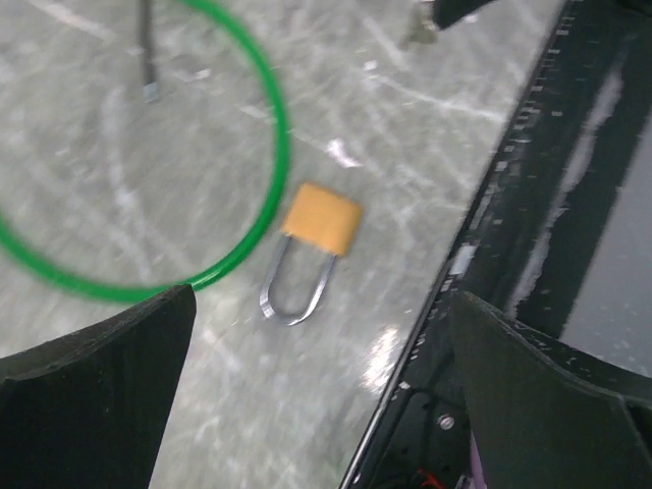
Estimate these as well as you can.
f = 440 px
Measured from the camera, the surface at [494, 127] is 39 cm away.
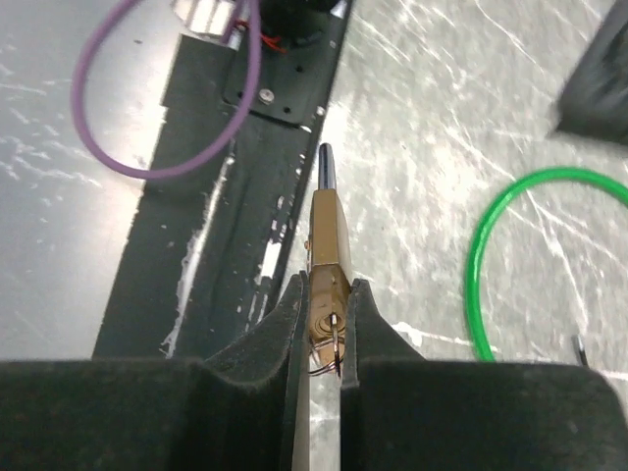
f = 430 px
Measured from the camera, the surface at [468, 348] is 39 cm away.
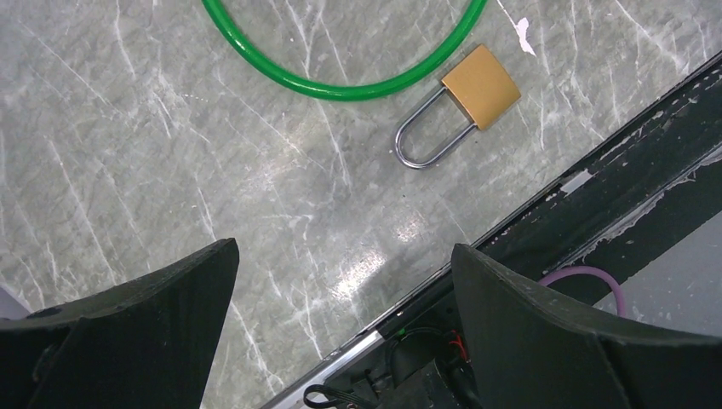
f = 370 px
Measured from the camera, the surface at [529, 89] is 32 cm away.
